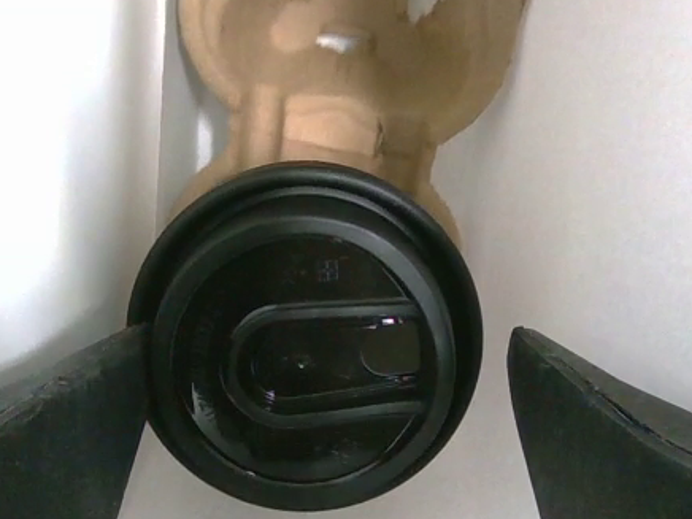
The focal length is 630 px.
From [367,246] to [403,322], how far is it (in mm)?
19

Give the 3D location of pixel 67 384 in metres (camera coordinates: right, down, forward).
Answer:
(-0.048, 0.022, 0.107)

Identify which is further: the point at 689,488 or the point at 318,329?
the point at 318,329

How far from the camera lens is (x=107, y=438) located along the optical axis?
12.2 centimetres

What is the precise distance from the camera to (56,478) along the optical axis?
0.336ft

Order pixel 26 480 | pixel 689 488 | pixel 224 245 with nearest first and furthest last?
pixel 689 488, pixel 26 480, pixel 224 245

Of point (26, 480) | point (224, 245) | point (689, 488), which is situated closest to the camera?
point (689, 488)

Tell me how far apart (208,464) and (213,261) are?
4.8 cm

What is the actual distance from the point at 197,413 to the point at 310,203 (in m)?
0.053

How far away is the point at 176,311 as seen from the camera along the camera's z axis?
13.2 centimetres

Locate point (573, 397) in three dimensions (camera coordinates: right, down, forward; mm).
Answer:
(39, 23, 105)

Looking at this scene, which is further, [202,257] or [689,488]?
[202,257]

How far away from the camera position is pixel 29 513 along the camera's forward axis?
0.309 feet

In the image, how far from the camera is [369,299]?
133 millimetres

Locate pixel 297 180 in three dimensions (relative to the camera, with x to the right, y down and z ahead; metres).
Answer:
(-0.011, -0.017, 0.136)

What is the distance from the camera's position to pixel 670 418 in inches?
3.52

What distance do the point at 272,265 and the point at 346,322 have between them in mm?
20

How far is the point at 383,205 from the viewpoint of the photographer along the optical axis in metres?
0.138

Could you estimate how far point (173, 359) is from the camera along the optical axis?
0.135m

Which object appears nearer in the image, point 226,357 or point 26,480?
point 26,480

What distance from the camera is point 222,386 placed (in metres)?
0.137

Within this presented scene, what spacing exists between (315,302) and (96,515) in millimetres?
59

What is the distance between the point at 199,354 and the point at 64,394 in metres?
0.034
